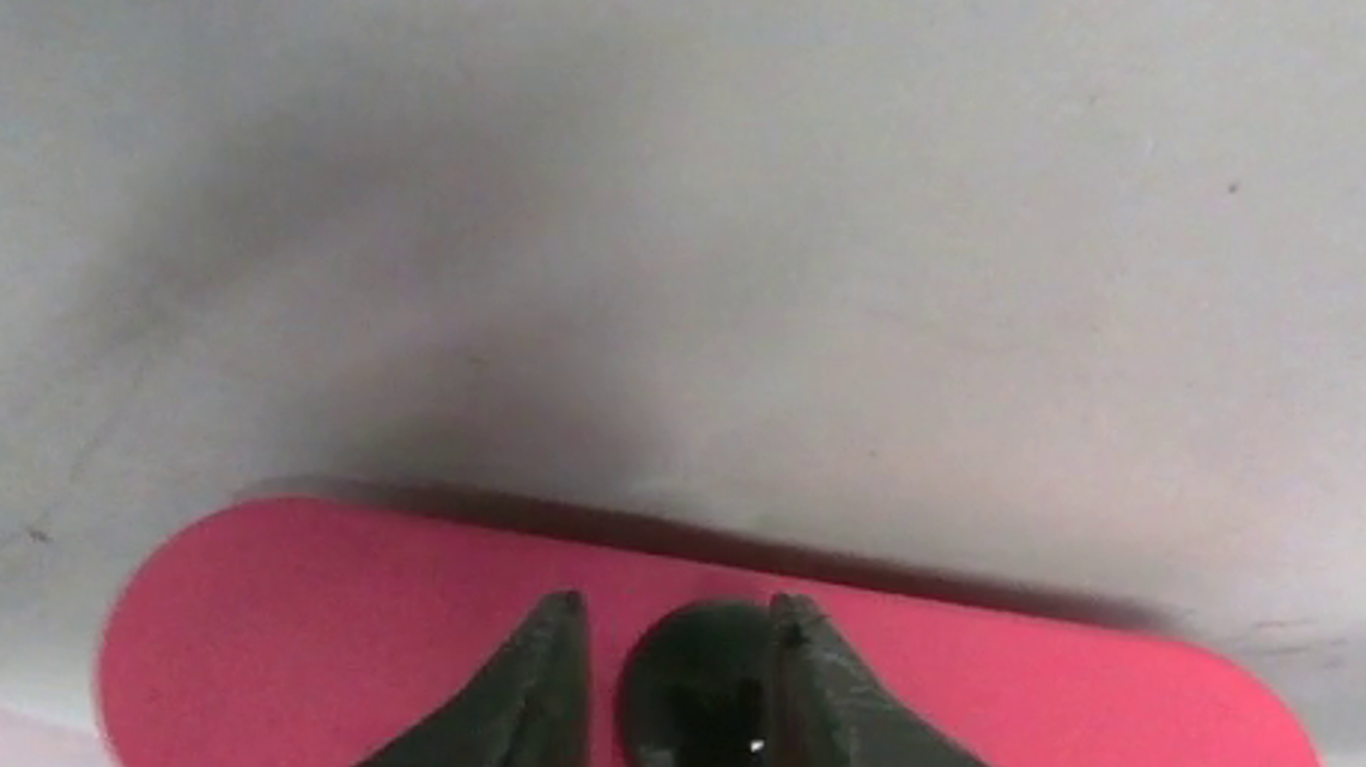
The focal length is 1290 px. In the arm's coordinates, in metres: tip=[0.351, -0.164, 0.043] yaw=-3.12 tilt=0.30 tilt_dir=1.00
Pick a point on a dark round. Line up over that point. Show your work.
Dark round: at (696, 735)
Going straight down, the gripper lands at: (716, 386)
Gap right in the picture ≈ 0.005 m
Gap up in the picture ≈ -0.021 m
Picture right, in the arm's axes = (cos(yaw), sin(yaw)) = (cos(-3.12), sin(-3.12)) = (-1.000, -0.022)
Picture up, in the arm's axes = (-sin(yaw), cos(yaw)) = (0.022, -1.000)
Move = gap right × picture right + gap up × picture up = 0.005 × (-1.000, -0.022) + (-0.021) × (0.022, -1.000) = (-0.005, 0.021) m
New position = tip + move = (0.351, -0.164) + (-0.005, 0.021) = (0.346, -0.143) m
Length of the move = √((-0.005)² + 0.021²) = 0.022 m
Lined up already (within 0.02 m)? 0.022 ≥ 0.02, so no
